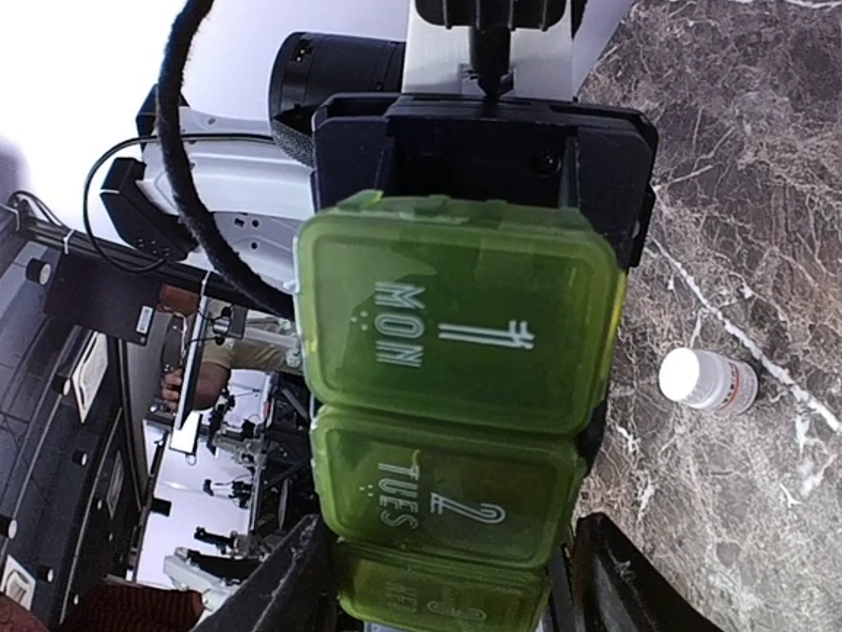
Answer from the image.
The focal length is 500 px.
(1) If we moved the white bottle instead of the camera, which way sideways would it need to go to be horizontally centred in the photo?
Solution: left
(2) From the camera's perspective, does the hand sit right or left of the green container seen at <397, 590>?
Solution: right
(3) which direction in depth does the white bottle travel to get to the lid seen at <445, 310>: farther from the camera or closer to it?
Solution: closer
(4) In comparison to the green container seen at <397, 590>, how is the white bottle placed relative to the camera: closer or farther?
Solution: farther
(5) In the camera image, is the lid up or down from the green container seen at <397, 590>?
Solution: up
(6) To place the white bottle at the lid, which direction across the image would it travel, left or right?
Solution: left
